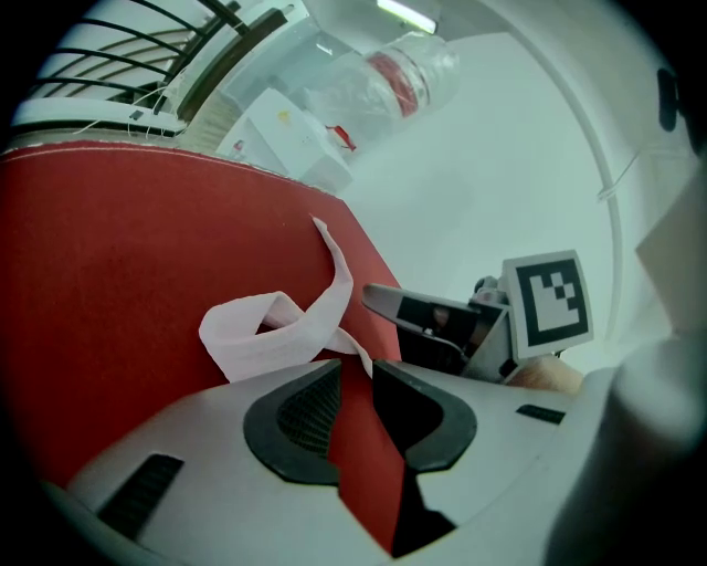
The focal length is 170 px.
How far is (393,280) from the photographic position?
0.601 m

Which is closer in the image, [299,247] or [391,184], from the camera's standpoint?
[299,247]

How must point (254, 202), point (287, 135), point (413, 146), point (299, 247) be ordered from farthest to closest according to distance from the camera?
point (413, 146)
point (287, 135)
point (299, 247)
point (254, 202)

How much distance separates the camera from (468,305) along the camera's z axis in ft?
0.370

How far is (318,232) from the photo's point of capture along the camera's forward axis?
251 millimetres

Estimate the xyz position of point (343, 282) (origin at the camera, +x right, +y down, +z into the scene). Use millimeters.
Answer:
(-17, 3, 199)

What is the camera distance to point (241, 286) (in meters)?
0.097

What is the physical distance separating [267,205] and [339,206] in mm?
358

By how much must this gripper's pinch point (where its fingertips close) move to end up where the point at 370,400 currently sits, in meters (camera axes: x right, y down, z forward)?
(0.005, 0.063, 0.031)

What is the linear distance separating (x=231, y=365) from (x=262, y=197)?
17.5 cm

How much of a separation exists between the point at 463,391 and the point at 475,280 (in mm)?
712

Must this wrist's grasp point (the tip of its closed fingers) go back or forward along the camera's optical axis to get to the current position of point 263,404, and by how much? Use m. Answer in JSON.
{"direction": "back", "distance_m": 0.056}

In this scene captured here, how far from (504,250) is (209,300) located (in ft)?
2.773

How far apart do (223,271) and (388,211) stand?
0.589 metres

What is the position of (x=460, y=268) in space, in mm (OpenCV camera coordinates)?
(412, -48, 610)

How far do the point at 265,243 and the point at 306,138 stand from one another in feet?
1.039

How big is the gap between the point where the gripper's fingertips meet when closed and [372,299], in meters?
0.061

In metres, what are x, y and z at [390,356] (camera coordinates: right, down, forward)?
(0.050, 0.114, 0.235)

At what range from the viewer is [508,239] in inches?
21.04

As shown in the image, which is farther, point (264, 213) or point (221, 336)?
point (264, 213)

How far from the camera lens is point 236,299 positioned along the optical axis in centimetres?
9.1

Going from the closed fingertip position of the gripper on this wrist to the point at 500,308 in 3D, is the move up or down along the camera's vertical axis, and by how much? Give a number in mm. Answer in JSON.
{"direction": "up", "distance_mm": 34}

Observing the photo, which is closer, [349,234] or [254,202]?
[254,202]

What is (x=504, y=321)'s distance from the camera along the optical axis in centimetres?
8.6

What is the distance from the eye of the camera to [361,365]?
15.9cm

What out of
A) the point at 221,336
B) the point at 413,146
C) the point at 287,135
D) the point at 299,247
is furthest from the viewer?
the point at 413,146

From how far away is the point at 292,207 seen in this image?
0.714ft
